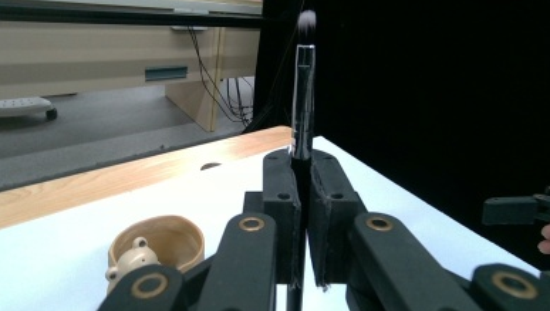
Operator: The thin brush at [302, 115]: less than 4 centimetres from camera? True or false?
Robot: false
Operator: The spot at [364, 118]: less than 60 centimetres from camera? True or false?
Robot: false
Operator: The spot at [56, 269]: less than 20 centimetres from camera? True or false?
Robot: false
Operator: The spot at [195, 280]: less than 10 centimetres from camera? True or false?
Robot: true
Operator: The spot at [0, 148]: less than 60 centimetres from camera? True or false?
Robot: false
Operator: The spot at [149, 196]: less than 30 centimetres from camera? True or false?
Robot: false
